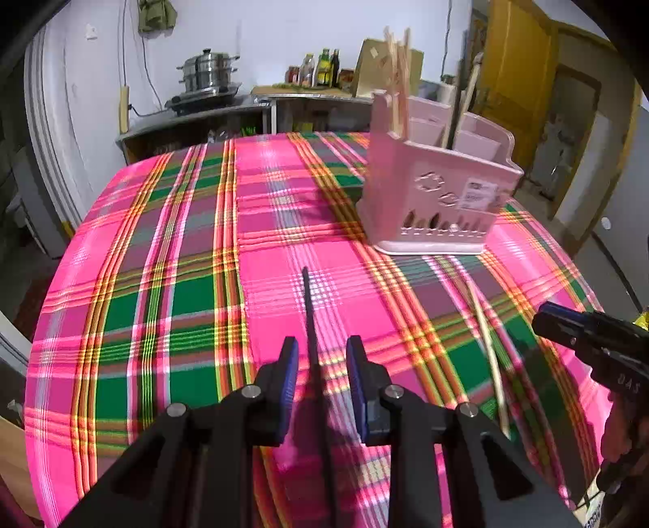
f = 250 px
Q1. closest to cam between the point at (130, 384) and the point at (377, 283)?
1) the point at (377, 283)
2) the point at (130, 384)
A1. 2

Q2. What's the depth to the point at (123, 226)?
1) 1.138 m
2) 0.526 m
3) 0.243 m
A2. 3

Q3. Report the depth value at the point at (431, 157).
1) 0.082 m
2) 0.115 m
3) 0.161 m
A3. 3

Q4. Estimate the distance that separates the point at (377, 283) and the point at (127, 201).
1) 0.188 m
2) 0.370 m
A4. 2

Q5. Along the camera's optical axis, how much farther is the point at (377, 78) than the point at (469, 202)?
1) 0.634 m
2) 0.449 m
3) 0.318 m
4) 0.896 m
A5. 1

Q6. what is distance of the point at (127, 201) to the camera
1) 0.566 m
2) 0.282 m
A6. 2

